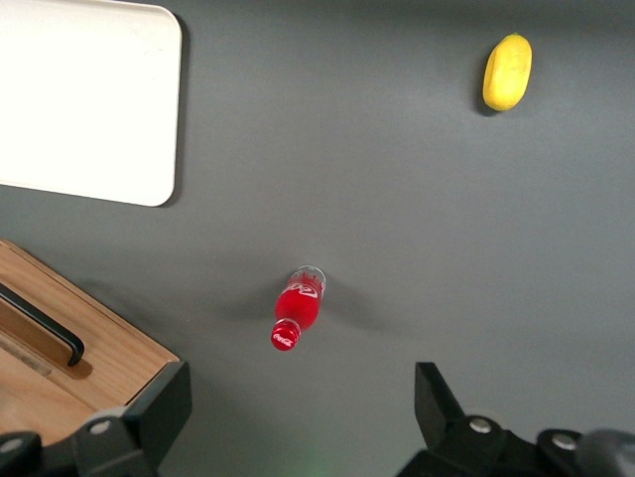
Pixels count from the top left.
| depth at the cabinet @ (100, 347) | 538mm |
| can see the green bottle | no |
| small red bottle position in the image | (297, 307) |
